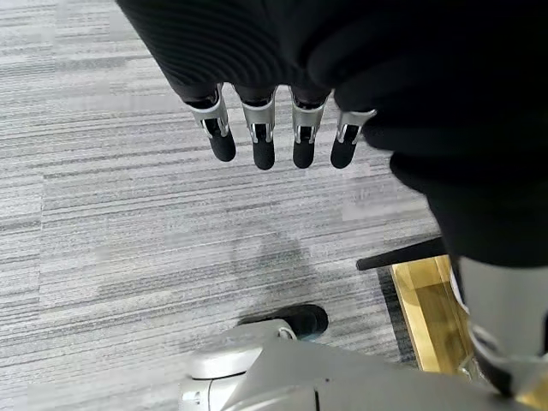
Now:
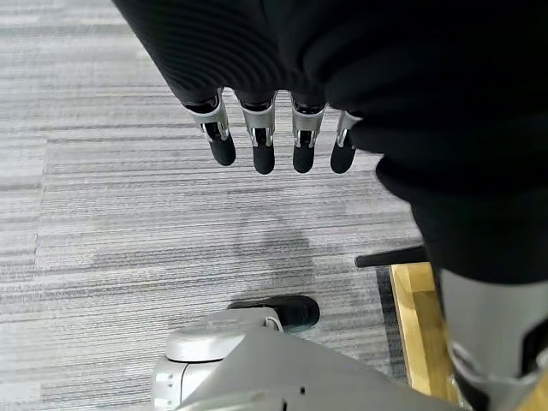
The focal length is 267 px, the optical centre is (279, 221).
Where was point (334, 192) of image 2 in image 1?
[329, 200]
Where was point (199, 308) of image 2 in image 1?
[209, 328]
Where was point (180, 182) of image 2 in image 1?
[179, 205]
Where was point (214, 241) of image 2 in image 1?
[218, 259]
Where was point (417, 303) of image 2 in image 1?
[420, 299]
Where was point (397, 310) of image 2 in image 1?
[403, 308]
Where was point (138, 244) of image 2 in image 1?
[142, 270]
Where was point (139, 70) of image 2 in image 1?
[132, 101]
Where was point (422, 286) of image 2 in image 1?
[424, 282]
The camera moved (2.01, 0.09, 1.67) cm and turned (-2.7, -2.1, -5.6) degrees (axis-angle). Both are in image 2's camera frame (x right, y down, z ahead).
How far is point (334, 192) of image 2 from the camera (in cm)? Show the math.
Same point in image 1: (329, 200)
Lens distortion: small
Corrected for the turn = (329, 200) rotated by (2.7, 2.1, 5.6) degrees = (342, 193)
Shift in x = 342 - 334 = 8 px, too small to triangulate
Depth ≈ 60.1 cm
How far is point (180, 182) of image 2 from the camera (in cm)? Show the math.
Same point in image 1: (179, 205)
Lens distortion: small
Corrected for the turn = (179, 205) rotated by (2.7, 2.1, 5.6) degrees = (192, 183)
Shift in x = 192 - 180 = 12 px
Pixels from centre = 192 - 279 = -87 px
Depth = (focal length * move right - pixels from centre * move ahead) / shift = (267 * 2.01 - (-87) * 1.67) / 12 = (536.67 - (-145.29)) / 12 = 681.96 / 12 = 56.8 cm
